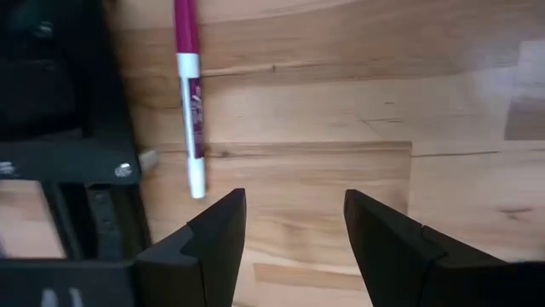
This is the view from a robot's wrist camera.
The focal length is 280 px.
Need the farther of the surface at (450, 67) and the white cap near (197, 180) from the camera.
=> The white cap near (197, 180).
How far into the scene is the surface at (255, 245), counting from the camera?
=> 19.2 cm.
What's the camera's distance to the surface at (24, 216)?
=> 24.9 cm.
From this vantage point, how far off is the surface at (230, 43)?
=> 15.1 cm.
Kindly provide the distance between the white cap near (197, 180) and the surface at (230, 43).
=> 8.7 cm.
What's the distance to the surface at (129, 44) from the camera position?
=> 16.7 cm.
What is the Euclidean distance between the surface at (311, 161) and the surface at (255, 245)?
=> 7.4 cm.
